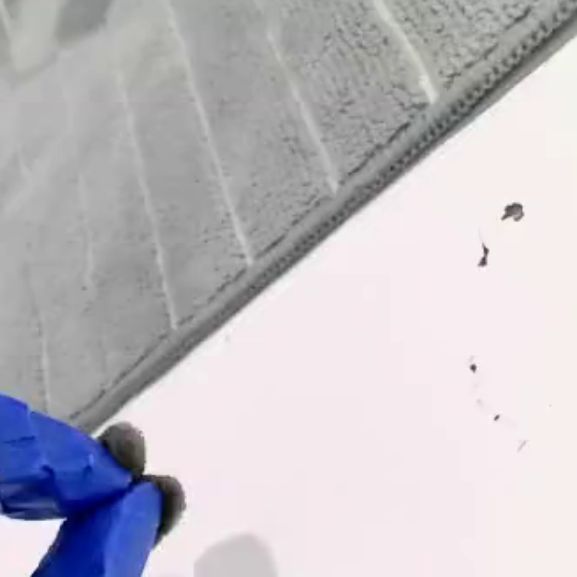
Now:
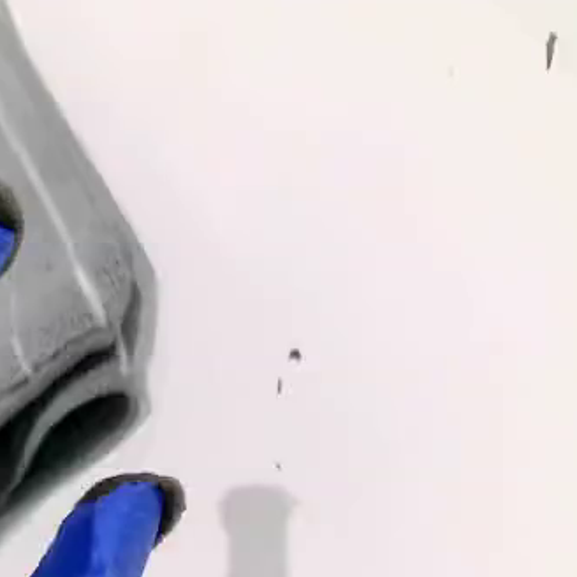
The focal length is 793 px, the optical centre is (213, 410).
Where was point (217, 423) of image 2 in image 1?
[364, 287]
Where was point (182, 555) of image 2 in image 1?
[306, 464]
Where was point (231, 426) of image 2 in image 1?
[384, 290]
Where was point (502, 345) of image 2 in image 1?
out of view
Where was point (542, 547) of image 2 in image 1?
out of view
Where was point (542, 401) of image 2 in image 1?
out of view
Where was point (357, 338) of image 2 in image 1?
out of view
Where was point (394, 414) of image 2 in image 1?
out of view
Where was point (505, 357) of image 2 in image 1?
out of view
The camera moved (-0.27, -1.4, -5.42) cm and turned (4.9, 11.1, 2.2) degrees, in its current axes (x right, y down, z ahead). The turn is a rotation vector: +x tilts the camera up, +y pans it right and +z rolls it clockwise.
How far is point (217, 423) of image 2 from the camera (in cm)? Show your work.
In image 1: (364, 287)
Lens distortion: small
With the camera's turn undone = (364, 287) rotated by (-4.9, -11.1, -2.2) degrees = (204, 355)
Disparity in y = 355 - 423 = -68 px
Pixels from centre = 355 - 410 = -55 px
Depth = (focal length * move down - pixels from centre * move ahead) / disparity = (793 * (-1.4) - (-55) * (-5.42)) / (-68) = (-1110.2 - 298.1) / (-68) = -1408.3 / (-68) = 20.7 cm
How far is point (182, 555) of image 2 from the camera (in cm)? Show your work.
In image 1: (306, 464)
Lens distortion: small
With the camera's turn undone = (306, 464) rotated by (-4.9, -11.1, -2.2) degrees = (155, 532)
Disparity in x = 155 - 182 = -27 px
Pixels from centre = 155 - 213 = -58 px
Depth = (focal length * move right - pixels from centre * move ahead) / disparity = (793 * (-0.27) - (-58) * (-5.42)) / (-27) = (-214.11 - 314.36) / (-27) = -528.47 / (-27) = 19.6 cm
